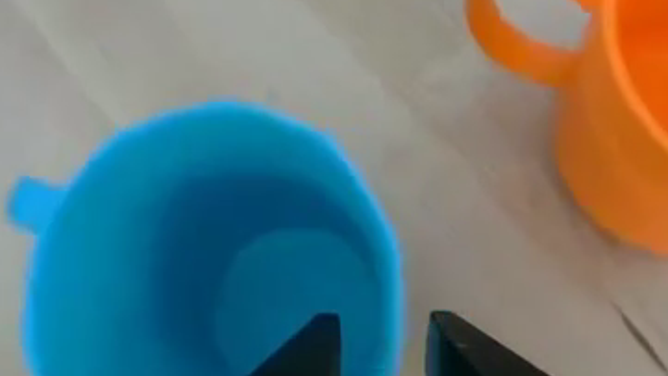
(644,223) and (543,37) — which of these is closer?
(644,223)

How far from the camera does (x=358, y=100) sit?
0.779 feet

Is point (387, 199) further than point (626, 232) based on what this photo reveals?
Yes

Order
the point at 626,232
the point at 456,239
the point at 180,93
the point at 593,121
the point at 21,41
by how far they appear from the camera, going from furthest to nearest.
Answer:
1. the point at 21,41
2. the point at 180,93
3. the point at 456,239
4. the point at 626,232
5. the point at 593,121

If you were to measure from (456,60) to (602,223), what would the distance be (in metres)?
0.083

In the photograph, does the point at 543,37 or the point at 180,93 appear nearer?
the point at 543,37

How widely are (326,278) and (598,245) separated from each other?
96mm

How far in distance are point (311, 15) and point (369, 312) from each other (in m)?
0.124

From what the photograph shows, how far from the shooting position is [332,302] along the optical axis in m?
0.209

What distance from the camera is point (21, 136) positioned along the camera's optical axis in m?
0.261

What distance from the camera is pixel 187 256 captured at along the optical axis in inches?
7.51

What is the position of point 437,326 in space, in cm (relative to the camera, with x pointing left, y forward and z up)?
(-1.7, 9.6, -2.3)

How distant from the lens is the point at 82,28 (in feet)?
0.884

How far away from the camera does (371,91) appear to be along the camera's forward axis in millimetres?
237

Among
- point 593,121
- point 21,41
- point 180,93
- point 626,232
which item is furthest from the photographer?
point 21,41

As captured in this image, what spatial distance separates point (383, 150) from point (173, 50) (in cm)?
10.2

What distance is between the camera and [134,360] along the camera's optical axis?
15.9 centimetres

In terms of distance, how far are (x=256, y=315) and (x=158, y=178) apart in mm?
76

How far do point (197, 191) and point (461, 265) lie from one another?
0.099 m

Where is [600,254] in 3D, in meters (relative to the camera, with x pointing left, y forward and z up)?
(-0.093, 0.207, -0.023)

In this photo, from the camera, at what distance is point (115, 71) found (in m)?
0.261

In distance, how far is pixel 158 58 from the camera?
0.258 meters

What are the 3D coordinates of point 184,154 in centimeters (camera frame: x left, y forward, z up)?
(3.8, 15.3, 0.8)
